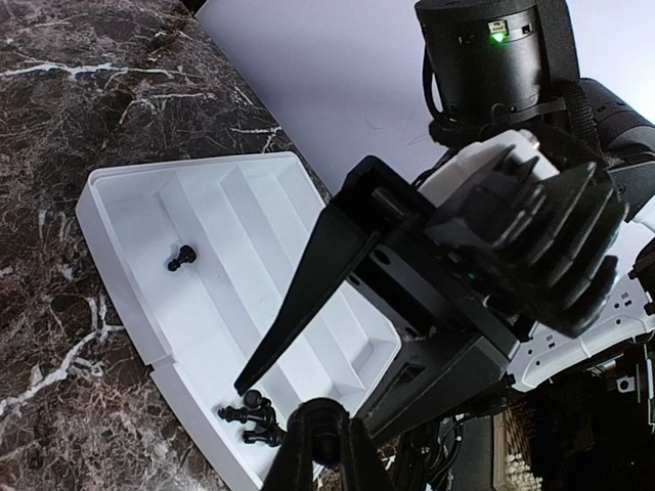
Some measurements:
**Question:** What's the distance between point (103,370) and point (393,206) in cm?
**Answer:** Around 20.4 cm.

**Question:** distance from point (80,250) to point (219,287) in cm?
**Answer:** My estimate is 11.5 cm.

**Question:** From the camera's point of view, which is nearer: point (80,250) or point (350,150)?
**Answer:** Closer: point (80,250)

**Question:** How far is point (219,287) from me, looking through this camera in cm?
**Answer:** Its depth is about 27.5 cm.

